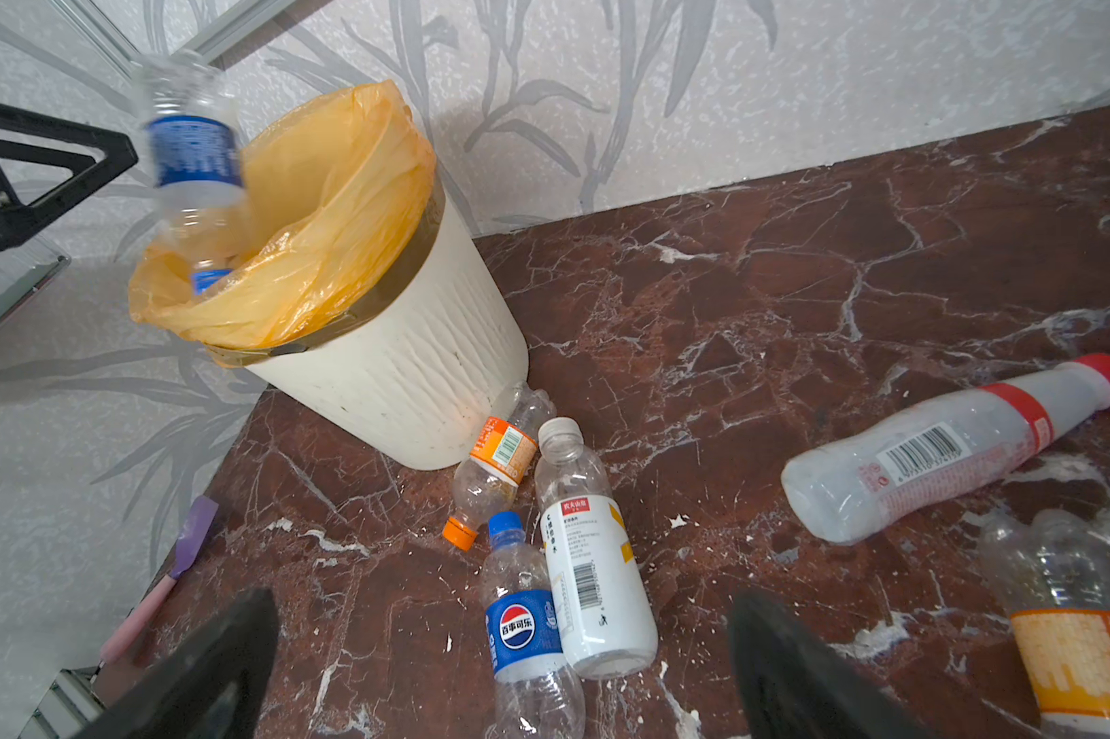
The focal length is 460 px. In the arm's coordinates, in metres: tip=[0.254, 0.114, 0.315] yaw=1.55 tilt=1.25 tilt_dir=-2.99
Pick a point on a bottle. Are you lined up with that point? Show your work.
Bottle: at (962, 438)
Going straight down, the gripper lands at: (716, 738)
Error right in the image ~ 0.187 m
Error up in the image ~ 0.125 m
Image right, in the arm's axes = (cos(yaw), sin(yaw)) = (cos(1.55), sin(1.55)) = (0.021, 1.000)
Image up, in the arm's axes = (-sin(yaw), cos(yaw)) = (-1.000, 0.021)
Move = error right * image right + error up * image up = 0.187 * (0.021, 1.000) + 0.125 * (-1.000, 0.021) = (-0.121, 0.190) m
New position = tip + move = (0.254, 0.114) + (-0.121, 0.190) = (0.133, 0.304) m
Distance to move = sqrt((-0.121)**2 + 0.190**2) = 0.225 m
Lined up (within 0.02 m)? 0.225 >= 0.02, so no
